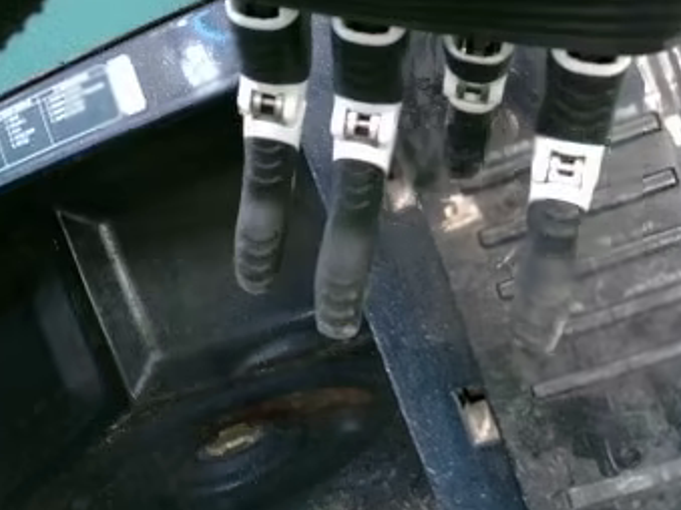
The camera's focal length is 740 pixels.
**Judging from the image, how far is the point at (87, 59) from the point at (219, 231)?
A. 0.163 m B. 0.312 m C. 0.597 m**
B

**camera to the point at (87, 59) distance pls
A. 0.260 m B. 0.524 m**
A

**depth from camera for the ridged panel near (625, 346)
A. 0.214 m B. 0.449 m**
A

